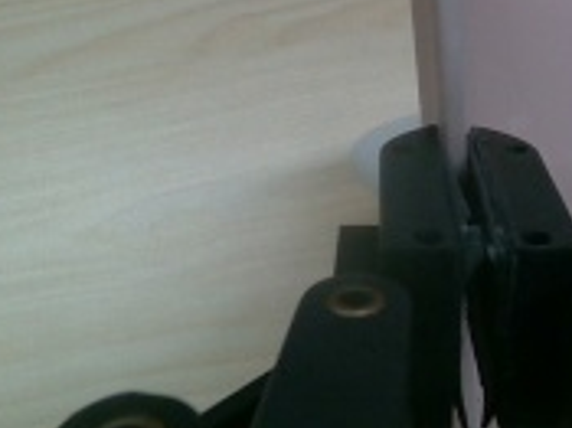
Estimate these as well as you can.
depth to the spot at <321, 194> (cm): 28.6
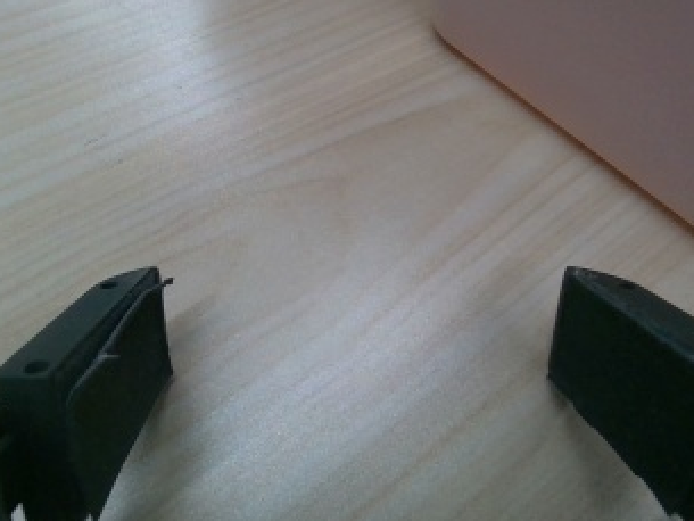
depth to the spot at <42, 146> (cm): 12.5
